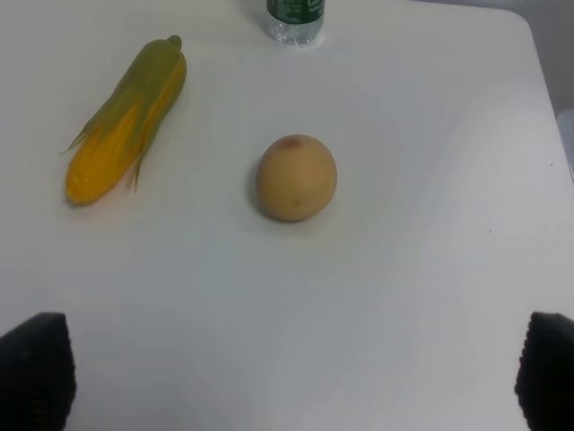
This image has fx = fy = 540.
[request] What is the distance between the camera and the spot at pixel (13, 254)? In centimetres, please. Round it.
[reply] 42 centimetres
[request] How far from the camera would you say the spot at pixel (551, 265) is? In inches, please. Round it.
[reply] 17 inches
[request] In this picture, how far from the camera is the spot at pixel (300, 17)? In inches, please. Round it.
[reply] 22 inches
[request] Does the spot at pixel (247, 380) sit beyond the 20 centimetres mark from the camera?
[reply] yes
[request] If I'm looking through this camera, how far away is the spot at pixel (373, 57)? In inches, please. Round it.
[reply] 23 inches
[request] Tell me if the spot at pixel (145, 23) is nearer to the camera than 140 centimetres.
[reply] yes
